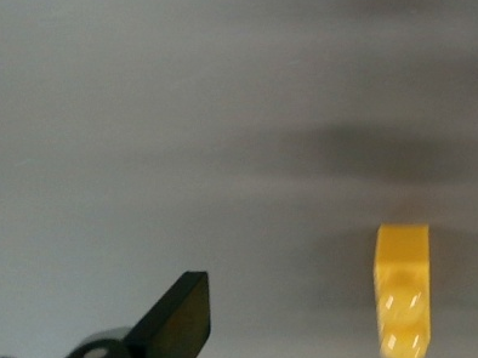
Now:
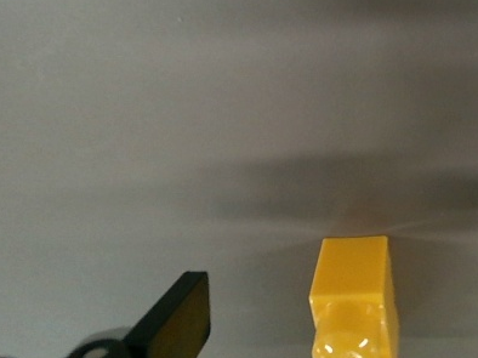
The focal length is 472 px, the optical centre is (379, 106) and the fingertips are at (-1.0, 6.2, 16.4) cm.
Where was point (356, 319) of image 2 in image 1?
[409, 281]
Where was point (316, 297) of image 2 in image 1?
[379, 264]
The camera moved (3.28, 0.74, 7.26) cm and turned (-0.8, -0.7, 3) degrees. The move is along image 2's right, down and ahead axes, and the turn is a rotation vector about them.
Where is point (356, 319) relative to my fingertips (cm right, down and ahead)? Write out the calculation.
In image 1: (409, 281)
Lens distortion: small
Without the rotation = (409, 281) rotated by (0.8, 0.7, -3) degrees = (424, 272)
Shift in x = 424 - 356 = 68 px
Pixels from centre = 424 - 379 = 45 px
Depth = (focal length · move right - pixels from centre · move ahead) / shift = (472 · 3.28 - 45 · 7.26) / 68 = (1548.16 - 326.7) / 68 = 1221.46 / 68 = 18.0 cm
Right of the camera = (x - centre x) · depth / focal length = (356 - 379) · 18.0 / 472 = -0.9 cm
Down from the camera = (y - centre y) · depth / focal length = (319 - 106) · 18.0 / 472 = 8.1 cm
Offset = (right, down, depth) - fingertips = (-0.9, 8.1, 18.0) - (-1.0, 6.2, 16.4) = (0.1, 1.9, 1.6) cm
Between the fingers? no
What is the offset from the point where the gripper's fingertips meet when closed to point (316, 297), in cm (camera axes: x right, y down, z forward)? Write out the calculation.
In image 1: (379, 264)
Lens distortion: small
Without the rotation = (379, 264) rotated by (0.8, 0.7, -3) degrees = (393, 256)
Shift in x = 393 - 316 = 77 px
Pixels from centre = 393 - 379 = 14 px
Depth = (focal length · move right - pixels from centre · move ahead) / shift = (472 · 3.28 - 14 · 7.26) / 77 = (1548.16 - 101.64) / 77 = 1446.52 / 77 = 18.8 cm
Right of the camera = (x - centre x) · depth / focal length = (316 - 379) · 18.8 / 472 = -2.5 cm
Down from the camera = (y - centre y) · depth / focal length = (297 - 106) · 18.8 / 472 = 7.6 cm
Offset = (right, down, depth) - fingertips = (-2.5, 7.6, 18.8) - (-1.0, 6.2, 16.4) = (-1.5, 1.4, 2.4) cm
Between the fingers? no
